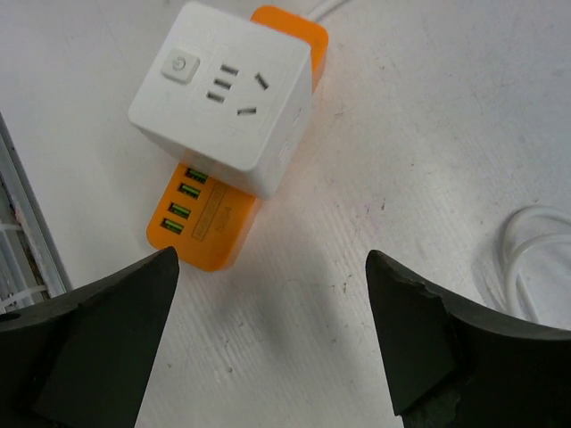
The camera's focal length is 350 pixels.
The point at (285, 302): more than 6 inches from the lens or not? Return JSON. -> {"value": true}
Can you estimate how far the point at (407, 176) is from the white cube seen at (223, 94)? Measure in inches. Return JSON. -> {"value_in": 5.4}
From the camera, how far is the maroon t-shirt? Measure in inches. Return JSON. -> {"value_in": null}
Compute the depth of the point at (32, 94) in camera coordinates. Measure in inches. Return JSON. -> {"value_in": 9.3}
